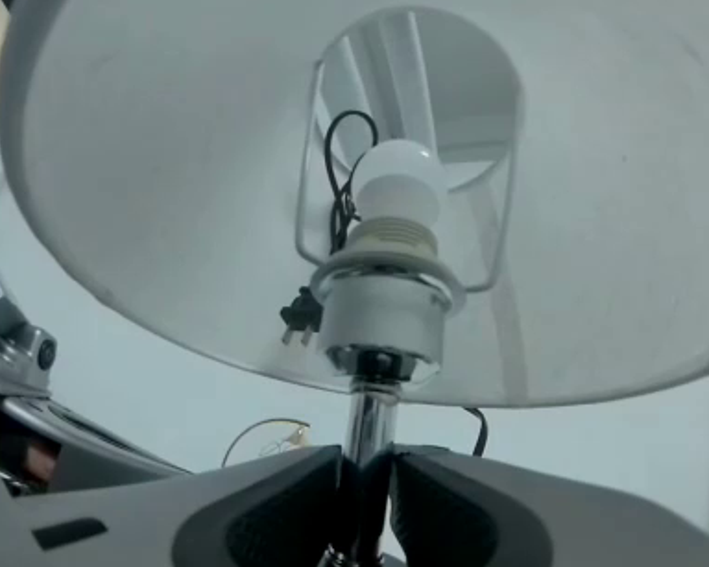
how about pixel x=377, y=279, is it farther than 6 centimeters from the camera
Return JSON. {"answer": true}
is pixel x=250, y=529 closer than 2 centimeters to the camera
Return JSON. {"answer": false}
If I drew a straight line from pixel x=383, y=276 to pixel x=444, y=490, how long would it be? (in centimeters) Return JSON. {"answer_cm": 7}
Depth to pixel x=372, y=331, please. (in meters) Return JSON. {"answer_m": 0.09}
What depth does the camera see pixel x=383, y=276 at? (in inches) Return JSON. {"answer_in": 4}
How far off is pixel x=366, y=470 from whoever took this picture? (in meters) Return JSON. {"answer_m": 0.09}
